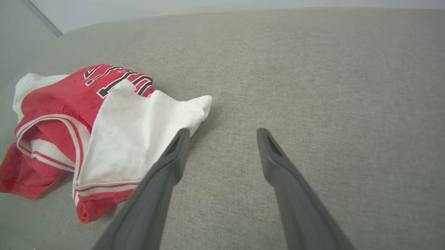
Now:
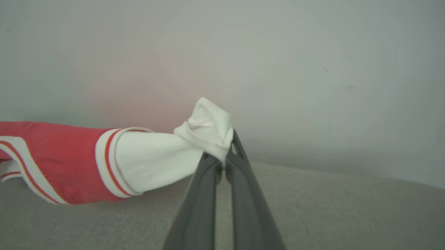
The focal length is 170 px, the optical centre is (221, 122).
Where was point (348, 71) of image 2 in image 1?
out of view
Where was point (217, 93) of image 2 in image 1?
out of view
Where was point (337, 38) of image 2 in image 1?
out of view
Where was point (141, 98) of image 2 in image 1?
out of view
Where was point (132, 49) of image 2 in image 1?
out of view
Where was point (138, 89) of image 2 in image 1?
out of view
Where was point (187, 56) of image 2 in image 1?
out of view
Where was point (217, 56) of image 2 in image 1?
out of view
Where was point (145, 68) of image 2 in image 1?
out of view
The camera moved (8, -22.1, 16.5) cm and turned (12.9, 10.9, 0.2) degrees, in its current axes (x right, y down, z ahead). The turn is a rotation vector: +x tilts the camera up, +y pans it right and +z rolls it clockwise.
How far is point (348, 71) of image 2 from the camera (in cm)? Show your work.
In image 1: out of view, so can't triangulate
Estimated depth ≈ 26.2 cm
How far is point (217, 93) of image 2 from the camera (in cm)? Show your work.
In image 1: out of view, so can't triangulate
Estimated depth ≈ 32.6 cm
